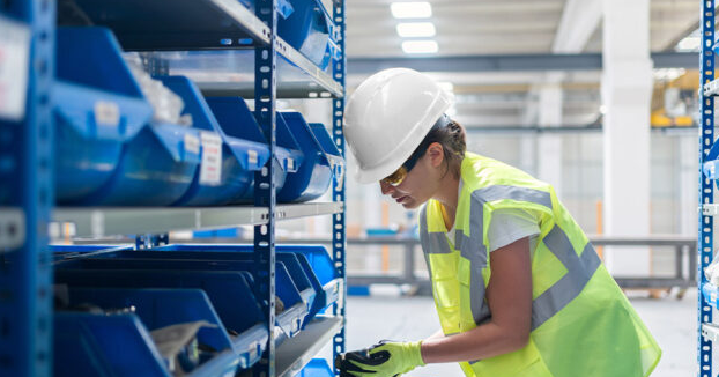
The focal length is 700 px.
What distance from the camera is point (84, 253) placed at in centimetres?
248

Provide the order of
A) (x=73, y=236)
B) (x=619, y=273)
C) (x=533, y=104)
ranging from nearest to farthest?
(x=73, y=236), (x=619, y=273), (x=533, y=104)

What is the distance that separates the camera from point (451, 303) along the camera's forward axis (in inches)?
83.9

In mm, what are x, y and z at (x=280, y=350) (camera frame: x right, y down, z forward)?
(-266, 547, 2354)

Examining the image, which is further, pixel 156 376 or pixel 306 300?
pixel 306 300

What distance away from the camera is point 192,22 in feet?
6.29

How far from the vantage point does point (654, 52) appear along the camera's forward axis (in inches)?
348

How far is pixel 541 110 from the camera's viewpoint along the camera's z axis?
15.6 m

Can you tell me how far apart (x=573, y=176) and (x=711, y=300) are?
17.8 metres

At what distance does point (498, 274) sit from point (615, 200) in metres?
7.60

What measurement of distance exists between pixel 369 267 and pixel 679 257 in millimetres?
8810

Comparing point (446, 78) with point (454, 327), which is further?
point (446, 78)

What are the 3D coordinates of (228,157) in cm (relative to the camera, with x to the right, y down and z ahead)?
(-31, -7, 166)

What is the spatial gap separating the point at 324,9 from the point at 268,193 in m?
0.88

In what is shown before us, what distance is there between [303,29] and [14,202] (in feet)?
5.39

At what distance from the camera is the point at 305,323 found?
2.70 meters

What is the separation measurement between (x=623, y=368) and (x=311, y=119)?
42.2 ft

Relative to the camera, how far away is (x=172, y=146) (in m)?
1.31

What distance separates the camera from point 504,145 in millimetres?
21579

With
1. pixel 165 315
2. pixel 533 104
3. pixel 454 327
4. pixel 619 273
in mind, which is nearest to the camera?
pixel 165 315

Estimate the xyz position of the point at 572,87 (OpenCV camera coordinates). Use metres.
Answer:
(4.83, -2.29, 15.69)

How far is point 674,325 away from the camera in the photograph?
21.6ft

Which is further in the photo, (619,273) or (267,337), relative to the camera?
(619,273)
